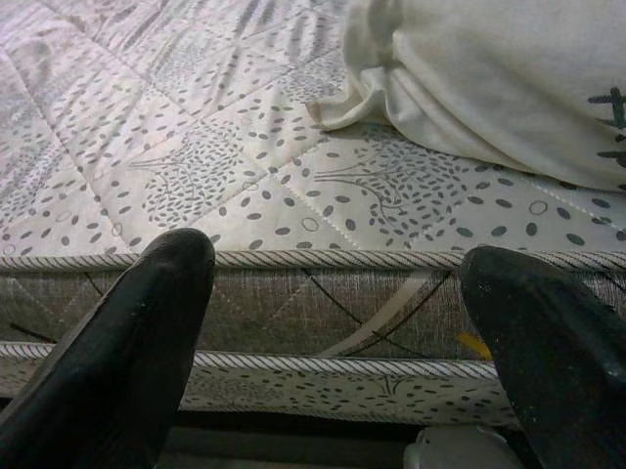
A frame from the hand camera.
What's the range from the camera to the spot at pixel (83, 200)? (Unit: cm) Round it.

Approx. 29 cm.

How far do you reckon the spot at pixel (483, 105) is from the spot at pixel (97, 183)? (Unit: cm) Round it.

Approx. 27 cm.

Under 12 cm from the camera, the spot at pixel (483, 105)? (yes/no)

No.

